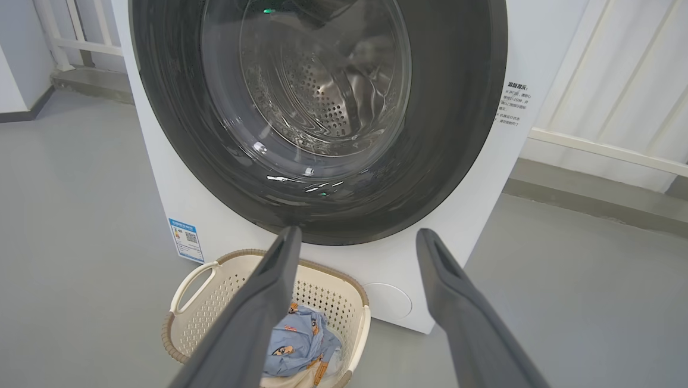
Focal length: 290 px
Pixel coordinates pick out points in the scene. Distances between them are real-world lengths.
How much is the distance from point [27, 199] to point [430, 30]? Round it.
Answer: Close to 1.06 m.
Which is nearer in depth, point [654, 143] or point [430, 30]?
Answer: That's point [430, 30].
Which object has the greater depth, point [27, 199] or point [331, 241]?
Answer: Point [27, 199] is more distant.
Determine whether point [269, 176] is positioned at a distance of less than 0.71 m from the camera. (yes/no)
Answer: Yes
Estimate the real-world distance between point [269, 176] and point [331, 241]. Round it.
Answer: 0.13 m
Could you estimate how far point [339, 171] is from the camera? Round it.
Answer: Roughly 0.44 m.
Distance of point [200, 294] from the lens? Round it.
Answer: It's roughly 0.47 m from the lens.
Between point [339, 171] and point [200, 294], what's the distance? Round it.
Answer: 0.29 m
